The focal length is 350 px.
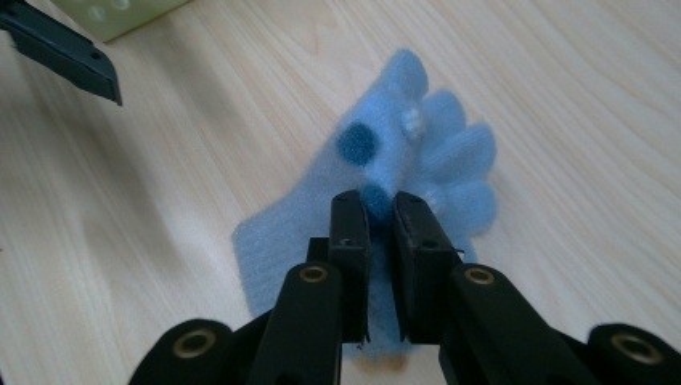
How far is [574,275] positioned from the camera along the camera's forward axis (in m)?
0.178

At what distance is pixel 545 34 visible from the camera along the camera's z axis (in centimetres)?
21.5

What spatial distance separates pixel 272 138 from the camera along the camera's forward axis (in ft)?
0.677

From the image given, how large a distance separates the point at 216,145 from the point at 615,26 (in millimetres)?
255

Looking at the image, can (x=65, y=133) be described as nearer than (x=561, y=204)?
No

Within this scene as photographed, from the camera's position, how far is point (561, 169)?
0.633 feet

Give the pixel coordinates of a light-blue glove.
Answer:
(402, 170)

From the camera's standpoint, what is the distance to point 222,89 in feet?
0.711

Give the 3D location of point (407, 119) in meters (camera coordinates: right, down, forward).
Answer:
(0.018, -0.019, 0.092)

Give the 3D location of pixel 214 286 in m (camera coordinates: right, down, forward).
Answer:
(-0.067, 0.050, 0.185)

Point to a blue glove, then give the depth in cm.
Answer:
(378, 210), 9.2 cm

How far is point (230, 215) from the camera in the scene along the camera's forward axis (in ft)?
0.641

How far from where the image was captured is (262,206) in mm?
196

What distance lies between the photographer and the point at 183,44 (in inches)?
8.93

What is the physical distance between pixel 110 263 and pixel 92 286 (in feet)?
0.047

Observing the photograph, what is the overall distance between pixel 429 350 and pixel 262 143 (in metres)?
0.144

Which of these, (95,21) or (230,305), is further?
(95,21)

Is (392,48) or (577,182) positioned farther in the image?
(392,48)
